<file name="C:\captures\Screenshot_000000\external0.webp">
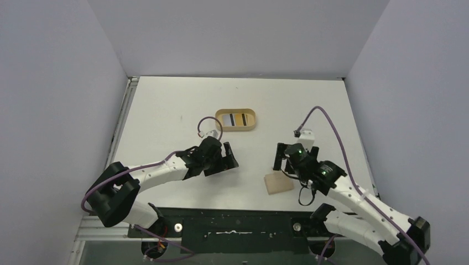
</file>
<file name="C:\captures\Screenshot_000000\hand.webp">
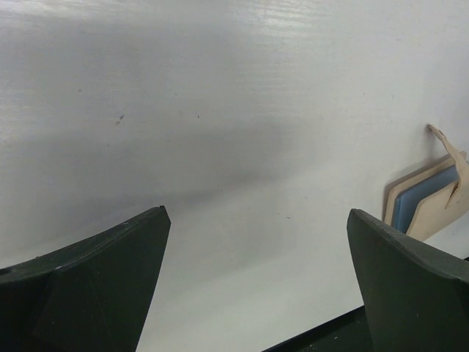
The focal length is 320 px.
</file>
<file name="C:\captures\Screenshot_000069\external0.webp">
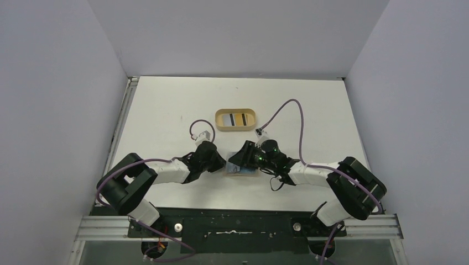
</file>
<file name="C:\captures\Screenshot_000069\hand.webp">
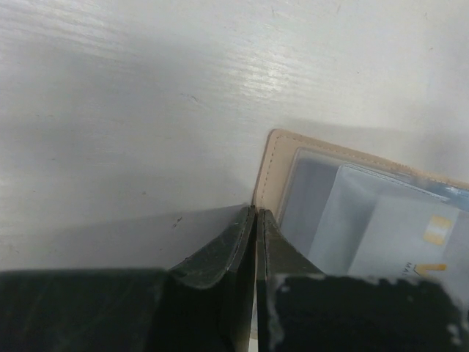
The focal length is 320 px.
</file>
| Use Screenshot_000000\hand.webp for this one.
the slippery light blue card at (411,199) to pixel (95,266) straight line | 24 cm. |
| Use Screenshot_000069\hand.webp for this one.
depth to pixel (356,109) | 17 cm. |
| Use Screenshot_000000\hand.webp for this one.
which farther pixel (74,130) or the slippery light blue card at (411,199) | The slippery light blue card at (411,199). |
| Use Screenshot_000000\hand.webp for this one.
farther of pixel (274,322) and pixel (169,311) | Pixel (274,322). |
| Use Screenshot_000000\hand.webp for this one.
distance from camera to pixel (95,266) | 9 cm. |
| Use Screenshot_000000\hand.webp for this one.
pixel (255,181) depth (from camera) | 19 cm. |
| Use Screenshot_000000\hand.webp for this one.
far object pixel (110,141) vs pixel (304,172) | Pixel (304,172). |
